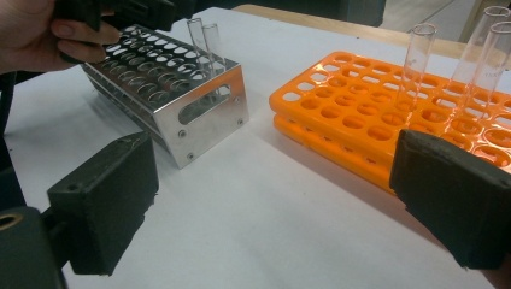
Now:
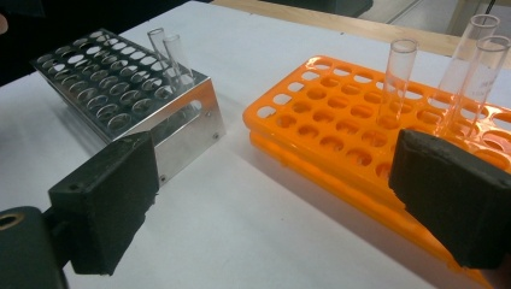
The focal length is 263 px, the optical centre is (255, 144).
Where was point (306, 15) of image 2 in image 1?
[323, 22]
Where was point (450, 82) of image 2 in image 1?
[462, 74]
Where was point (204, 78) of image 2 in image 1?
[235, 65]
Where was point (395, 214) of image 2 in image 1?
hidden
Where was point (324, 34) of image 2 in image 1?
[341, 38]
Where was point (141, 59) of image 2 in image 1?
[174, 49]
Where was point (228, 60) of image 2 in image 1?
[249, 58]
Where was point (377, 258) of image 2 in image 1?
[395, 228]
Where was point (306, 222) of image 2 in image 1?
[327, 196]
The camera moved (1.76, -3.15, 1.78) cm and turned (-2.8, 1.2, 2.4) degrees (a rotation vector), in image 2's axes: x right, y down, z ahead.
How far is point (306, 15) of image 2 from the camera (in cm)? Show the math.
Same point in image 1: (323, 22)
Lens distortion: small
With the camera's turn undone = (323, 22) rotated by (2.8, -1.2, -2.4) degrees = (313, 4)
Shift in y = 4 - 15 = -11 px
Pixels from centre = 4 - 144 = -140 px
Depth = (focal length * move down - pixels from centre * move ahead) / shift = (263 * (-3.15) - (-140) * 1.78) / (-11) = (-828.45 - (-249.2)) / (-11) = -579.25 / (-11) = 52.7 cm
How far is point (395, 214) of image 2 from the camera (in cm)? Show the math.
Same point in image 1: hidden, so can't triangulate
Depth ≈ 17.5 cm
